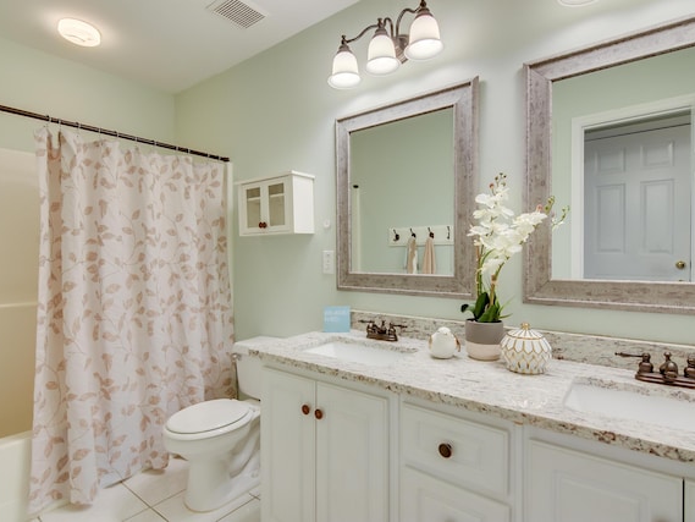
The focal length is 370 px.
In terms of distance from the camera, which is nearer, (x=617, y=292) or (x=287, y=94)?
(x=617, y=292)

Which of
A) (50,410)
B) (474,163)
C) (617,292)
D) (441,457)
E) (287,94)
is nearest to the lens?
(441,457)

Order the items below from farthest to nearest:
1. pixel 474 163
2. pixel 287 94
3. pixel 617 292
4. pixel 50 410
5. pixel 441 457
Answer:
pixel 287 94 > pixel 50 410 > pixel 474 163 > pixel 617 292 > pixel 441 457

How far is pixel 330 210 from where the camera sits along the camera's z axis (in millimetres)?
2034

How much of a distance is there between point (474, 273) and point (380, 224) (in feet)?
1.77

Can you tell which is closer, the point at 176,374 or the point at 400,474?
the point at 400,474

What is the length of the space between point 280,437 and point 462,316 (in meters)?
0.90

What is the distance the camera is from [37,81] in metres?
2.38

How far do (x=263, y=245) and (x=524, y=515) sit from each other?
77.3 inches

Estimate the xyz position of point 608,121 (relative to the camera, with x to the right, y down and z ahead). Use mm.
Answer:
(911, -485, 1250)

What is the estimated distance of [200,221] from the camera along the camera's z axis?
7.86 ft

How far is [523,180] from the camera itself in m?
1.40

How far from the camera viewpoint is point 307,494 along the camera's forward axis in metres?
1.36

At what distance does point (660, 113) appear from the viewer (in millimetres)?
1163

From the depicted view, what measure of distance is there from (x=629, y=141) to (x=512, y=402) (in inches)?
38.7

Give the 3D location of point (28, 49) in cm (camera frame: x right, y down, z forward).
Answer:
(-200, -132, 234)

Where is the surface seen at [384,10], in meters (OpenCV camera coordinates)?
(0.18, -1.21, 1.77)

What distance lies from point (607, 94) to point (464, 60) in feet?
1.89

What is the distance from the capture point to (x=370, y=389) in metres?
1.19

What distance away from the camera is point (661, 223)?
1.16 meters

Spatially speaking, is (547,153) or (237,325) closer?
(547,153)

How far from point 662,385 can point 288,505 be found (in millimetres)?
1338

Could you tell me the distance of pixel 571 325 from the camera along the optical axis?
4.31 feet
